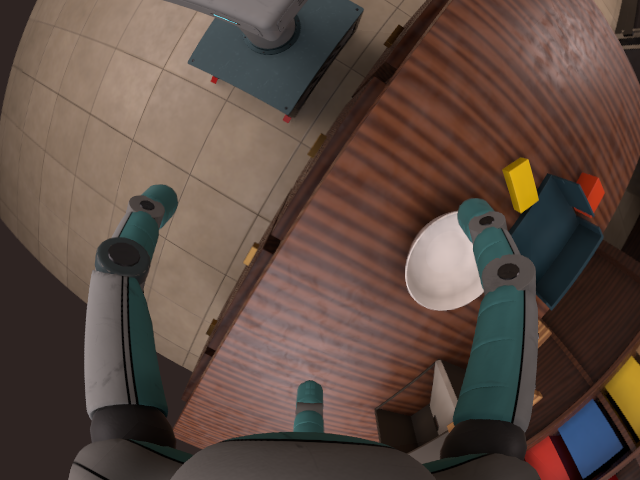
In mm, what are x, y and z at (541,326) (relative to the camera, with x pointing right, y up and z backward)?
(367, -143, -322)

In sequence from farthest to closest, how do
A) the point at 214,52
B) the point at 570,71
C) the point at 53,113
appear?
the point at 53,113
the point at 214,52
the point at 570,71

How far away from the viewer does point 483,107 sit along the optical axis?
33.4 cm

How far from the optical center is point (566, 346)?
42.90 inches

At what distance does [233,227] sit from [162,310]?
34.46 inches

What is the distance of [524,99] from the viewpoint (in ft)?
1.05

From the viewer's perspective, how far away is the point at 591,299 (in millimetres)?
1056

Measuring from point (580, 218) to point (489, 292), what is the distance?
56.6 centimetres

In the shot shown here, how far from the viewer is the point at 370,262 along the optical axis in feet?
1.45

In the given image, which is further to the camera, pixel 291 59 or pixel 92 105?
pixel 92 105

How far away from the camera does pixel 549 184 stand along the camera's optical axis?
1.190ft

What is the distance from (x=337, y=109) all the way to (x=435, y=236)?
0.92m

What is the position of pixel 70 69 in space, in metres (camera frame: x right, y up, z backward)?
(-1.581, 1.081, -0.916)

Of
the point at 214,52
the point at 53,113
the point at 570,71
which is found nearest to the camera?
the point at 570,71

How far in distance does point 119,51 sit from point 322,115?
1.24 m

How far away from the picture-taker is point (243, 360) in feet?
1.78

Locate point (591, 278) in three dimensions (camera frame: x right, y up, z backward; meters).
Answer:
(1.797, -0.255, -1.113)

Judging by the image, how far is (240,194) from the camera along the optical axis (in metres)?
1.28

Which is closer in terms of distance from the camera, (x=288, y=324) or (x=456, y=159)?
(x=456, y=159)

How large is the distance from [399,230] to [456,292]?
163mm

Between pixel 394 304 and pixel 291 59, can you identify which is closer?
pixel 394 304

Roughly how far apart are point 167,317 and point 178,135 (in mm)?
1214

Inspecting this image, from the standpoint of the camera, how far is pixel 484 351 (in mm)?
62
